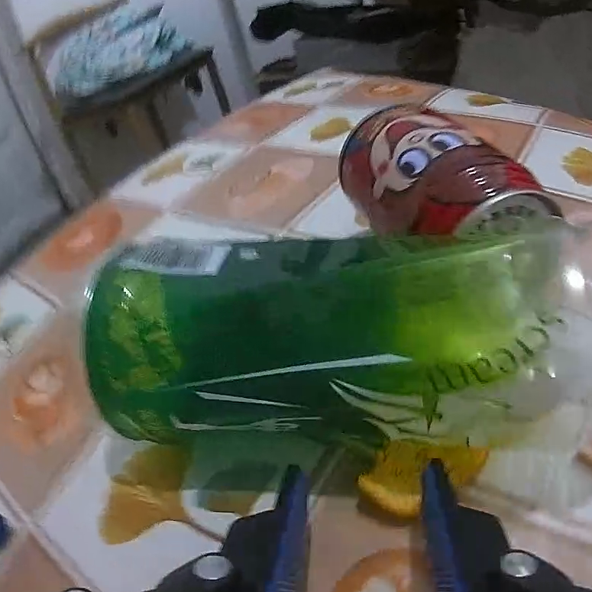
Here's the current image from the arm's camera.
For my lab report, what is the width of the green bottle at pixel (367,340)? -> 0.057 m, roughly.
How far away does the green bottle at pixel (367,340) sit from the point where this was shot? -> Looks like 0.112 m.
